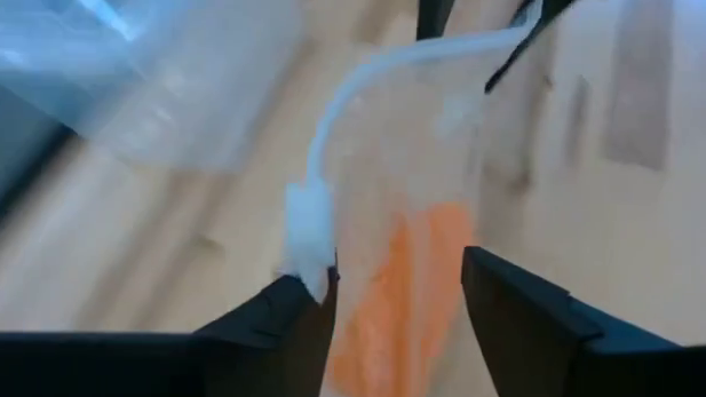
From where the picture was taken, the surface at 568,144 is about 29.7 centimeters away.
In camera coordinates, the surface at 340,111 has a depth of 34.6 centimeters.
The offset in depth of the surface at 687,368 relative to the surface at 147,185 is -30.4 centimeters.
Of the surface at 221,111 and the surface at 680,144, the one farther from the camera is the surface at 221,111.
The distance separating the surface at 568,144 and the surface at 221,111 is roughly 31.8 centimeters.
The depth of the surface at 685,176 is 26.9 centimeters.
